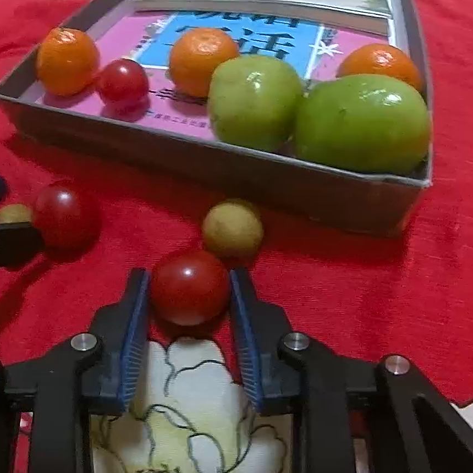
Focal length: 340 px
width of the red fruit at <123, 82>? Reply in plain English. To fit around the red fruit at <123, 82>, the fingers should spread 1.1in.
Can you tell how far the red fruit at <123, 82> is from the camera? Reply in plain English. Along the camera's viewing axis, the red fruit at <123, 82> is 6.5in out.
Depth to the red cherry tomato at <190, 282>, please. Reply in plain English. The red cherry tomato at <190, 282> sits 4.0in from the camera.
